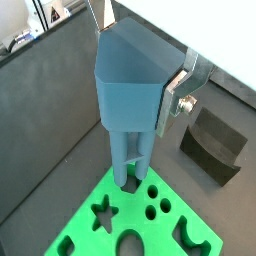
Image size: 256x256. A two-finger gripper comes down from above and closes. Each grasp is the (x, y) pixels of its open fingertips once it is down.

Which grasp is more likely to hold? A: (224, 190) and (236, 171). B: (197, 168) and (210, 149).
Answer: B

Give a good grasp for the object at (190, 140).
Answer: [[202, 173], [210, 149]]

